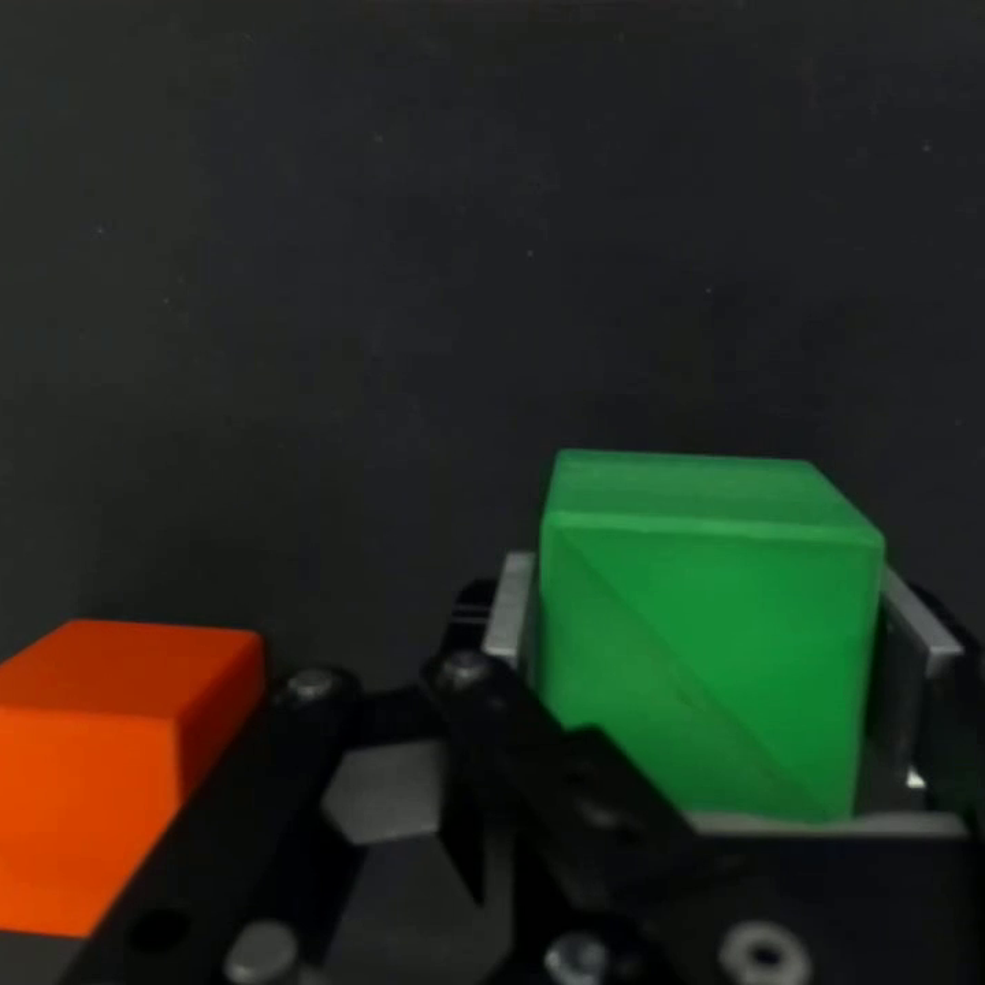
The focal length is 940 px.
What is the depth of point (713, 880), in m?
0.080
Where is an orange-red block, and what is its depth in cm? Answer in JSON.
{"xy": [88, 729], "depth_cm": 17.8}
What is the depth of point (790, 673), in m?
0.142
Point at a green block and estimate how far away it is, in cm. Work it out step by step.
Position in the image: (709, 552)
Edge pixels: (540, 618), (870, 646)
Apparent span = √((870 − 540)² + (646 − 618)²) = 331 px
Actual span ≈ 4.9 cm
Depth = focal length × actual span ÷ apparent span = 940 × 4.9 ÷ 331 = 13.9 cm
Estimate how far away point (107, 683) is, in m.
0.193
